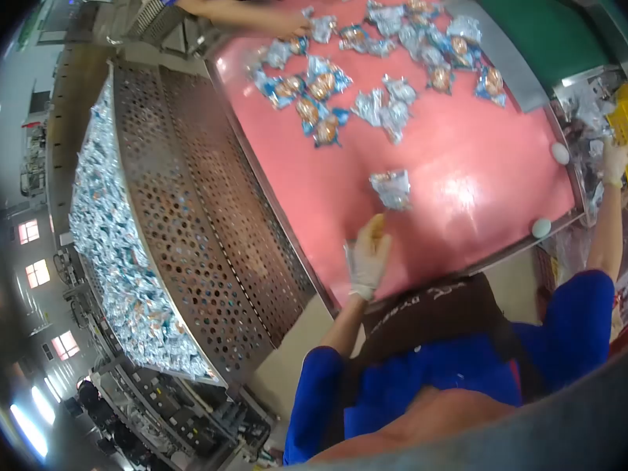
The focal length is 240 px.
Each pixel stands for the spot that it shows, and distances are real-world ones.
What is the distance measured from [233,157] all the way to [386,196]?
0.426m

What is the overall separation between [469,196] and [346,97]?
42.7 centimetres

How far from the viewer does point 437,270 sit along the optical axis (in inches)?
22.87

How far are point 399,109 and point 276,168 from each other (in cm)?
36.7

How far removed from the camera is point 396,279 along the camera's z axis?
623 mm

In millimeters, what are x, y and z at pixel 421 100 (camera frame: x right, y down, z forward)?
(253, -326, 474)

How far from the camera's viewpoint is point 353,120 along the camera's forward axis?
1.767ft

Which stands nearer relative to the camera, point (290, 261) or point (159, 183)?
point (159, 183)

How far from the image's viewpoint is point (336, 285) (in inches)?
27.12

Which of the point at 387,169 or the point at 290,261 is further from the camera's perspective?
the point at 290,261

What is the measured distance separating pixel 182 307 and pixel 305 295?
381 millimetres

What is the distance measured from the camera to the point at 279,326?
1.779 ft

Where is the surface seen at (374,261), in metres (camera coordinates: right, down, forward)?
(0.116, 0.049, 0.451)

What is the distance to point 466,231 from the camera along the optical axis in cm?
51.4

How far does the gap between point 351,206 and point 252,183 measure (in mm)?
289

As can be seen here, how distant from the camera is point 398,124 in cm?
49.5

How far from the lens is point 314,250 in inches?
27.27

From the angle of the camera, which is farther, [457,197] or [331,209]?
[331,209]

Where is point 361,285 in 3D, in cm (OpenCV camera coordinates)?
(9.1, 9.6, 45.2)

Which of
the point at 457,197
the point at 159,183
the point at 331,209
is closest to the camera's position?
the point at 159,183

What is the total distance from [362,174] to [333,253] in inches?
9.20

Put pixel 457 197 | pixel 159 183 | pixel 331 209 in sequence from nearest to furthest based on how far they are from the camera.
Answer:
1. pixel 159 183
2. pixel 457 197
3. pixel 331 209

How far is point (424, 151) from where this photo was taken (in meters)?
0.512
